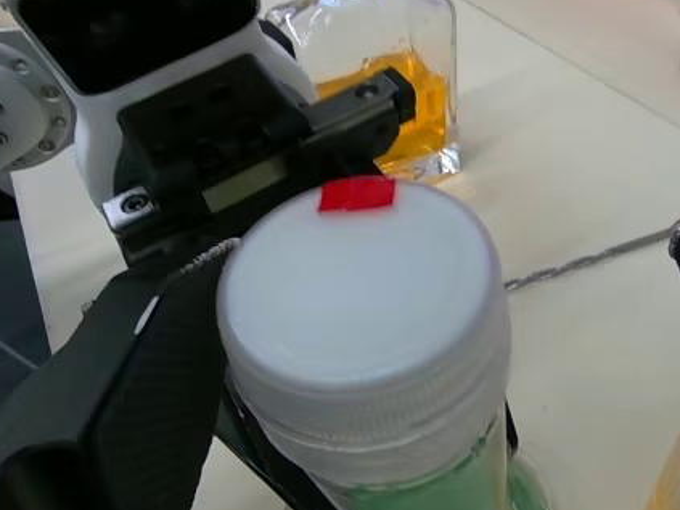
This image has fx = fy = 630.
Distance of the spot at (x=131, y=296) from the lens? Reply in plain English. The z-distance from the camera to the spot at (x=131, y=296) is 2.9 inches.
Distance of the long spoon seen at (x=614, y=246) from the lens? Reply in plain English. The z-distance from the camera to the long spoon seen at (x=614, y=246) is 12.9 inches.
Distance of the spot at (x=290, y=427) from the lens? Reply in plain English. The z-distance from the camera to the spot at (x=290, y=427) is 3.2 inches.
